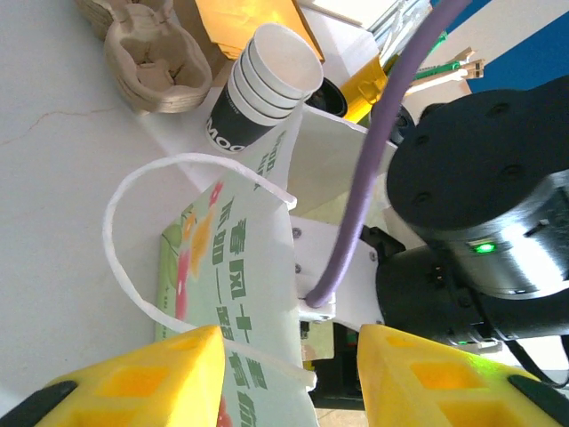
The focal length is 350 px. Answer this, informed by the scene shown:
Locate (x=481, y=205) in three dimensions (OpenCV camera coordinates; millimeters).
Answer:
(60, -2, 106)

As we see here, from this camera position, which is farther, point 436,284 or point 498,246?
point 436,284

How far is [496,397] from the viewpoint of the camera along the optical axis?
0.058 metres

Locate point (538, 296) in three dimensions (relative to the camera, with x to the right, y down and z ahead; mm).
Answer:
(101, 33, 138)

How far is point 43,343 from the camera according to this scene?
11.66 inches

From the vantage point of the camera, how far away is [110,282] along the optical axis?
34.2 cm

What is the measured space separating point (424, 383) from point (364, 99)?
59.7cm

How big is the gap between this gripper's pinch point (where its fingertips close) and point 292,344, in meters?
0.058

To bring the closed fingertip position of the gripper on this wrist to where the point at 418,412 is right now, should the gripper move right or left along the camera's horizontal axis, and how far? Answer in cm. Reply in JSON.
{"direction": "right", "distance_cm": 1.9}

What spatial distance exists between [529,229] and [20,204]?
0.387 m

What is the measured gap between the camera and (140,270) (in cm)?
36.2

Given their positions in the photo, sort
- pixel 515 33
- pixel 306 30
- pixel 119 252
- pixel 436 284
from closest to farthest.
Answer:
pixel 436 284 < pixel 119 252 < pixel 306 30 < pixel 515 33

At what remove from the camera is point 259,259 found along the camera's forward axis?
18.1cm

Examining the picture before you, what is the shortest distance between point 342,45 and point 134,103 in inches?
21.43

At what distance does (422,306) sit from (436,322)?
10 millimetres

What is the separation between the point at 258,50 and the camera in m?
0.341

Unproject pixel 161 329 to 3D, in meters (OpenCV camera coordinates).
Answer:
(-0.118, 0.111, 0.331)

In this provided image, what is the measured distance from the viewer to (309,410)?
13.5 centimetres

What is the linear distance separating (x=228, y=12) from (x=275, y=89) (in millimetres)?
223

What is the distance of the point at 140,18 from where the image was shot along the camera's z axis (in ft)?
1.265

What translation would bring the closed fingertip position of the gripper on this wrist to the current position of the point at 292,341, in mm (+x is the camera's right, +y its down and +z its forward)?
(1, 20, 55)

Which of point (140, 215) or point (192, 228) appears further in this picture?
point (140, 215)

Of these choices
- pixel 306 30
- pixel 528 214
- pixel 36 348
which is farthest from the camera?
pixel 306 30

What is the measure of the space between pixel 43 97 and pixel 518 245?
0.437 m

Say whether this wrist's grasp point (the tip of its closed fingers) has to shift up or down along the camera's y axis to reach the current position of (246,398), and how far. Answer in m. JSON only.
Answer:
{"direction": "down", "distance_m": 0.060}

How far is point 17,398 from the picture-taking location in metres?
0.276
